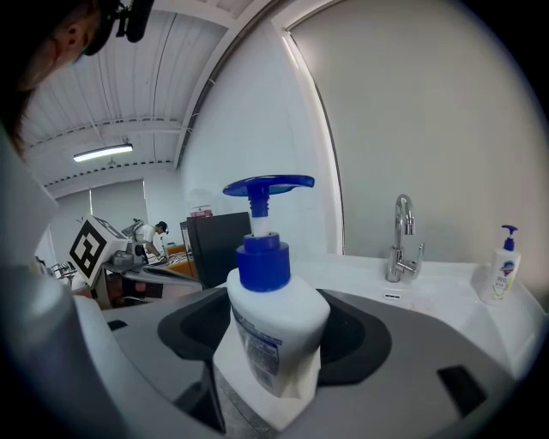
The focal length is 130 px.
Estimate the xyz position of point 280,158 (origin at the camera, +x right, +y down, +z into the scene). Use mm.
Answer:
(34, -311, 595)

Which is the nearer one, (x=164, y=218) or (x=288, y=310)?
(x=288, y=310)

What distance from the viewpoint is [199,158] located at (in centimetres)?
153.0

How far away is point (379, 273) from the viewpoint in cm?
33.9

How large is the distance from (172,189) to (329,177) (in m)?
4.01

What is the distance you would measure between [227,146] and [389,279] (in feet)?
4.12

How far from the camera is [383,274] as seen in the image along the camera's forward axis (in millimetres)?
328

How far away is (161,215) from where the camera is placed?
2.86 meters

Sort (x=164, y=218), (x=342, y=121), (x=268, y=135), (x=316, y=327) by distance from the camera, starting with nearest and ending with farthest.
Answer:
(x=316, y=327) < (x=342, y=121) < (x=268, y=135) < (x=164, y=218)

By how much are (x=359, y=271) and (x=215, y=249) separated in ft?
2.31

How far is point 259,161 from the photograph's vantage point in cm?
70.8

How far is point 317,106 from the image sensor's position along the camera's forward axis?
0.50 metres

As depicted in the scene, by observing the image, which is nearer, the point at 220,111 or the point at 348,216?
the point at 348,216

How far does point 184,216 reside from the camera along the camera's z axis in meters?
3.21

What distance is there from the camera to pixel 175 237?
10.055 ft

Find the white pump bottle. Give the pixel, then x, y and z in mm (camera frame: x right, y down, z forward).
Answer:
[276,319], at (1, 52, 60)

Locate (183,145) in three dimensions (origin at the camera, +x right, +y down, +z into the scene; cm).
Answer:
(-195.8, -165.2, 222.6)

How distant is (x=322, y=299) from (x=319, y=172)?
1.625 feet
